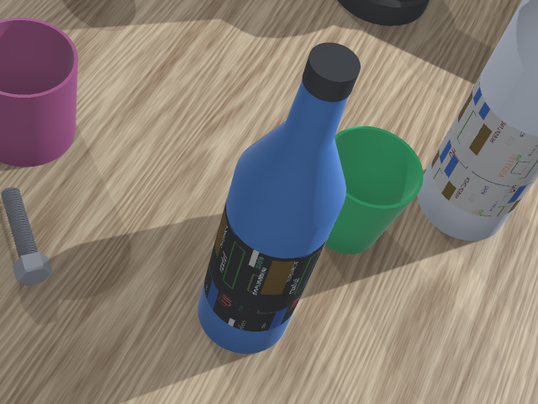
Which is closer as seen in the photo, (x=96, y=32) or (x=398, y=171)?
(x=398, y=171)

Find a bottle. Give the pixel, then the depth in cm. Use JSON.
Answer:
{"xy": [279, 211], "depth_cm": 56.6}

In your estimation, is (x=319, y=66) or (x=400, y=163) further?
(x=400, y=163)

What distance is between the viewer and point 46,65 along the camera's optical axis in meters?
0.796

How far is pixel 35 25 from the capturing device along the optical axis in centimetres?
76.0

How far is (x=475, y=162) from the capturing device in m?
0.754

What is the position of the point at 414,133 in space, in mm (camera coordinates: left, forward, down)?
(-145, 896, -69)

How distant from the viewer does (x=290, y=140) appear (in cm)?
54.3

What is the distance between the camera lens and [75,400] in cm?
67.2

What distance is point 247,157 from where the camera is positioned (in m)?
0.580

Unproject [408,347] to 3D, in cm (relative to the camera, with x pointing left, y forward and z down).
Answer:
(-11.8, 75.4, 12.3)

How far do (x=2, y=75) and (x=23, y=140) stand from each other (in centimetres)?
8.4

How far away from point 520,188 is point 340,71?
0.331 meters

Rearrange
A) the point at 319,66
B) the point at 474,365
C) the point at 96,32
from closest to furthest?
the point at 319,66, the point at 474,365, the point at 96,32

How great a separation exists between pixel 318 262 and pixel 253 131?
15.1 cm

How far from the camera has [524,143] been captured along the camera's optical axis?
71.5 cm

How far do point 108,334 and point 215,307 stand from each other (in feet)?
0.303

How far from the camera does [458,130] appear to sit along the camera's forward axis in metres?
0.763
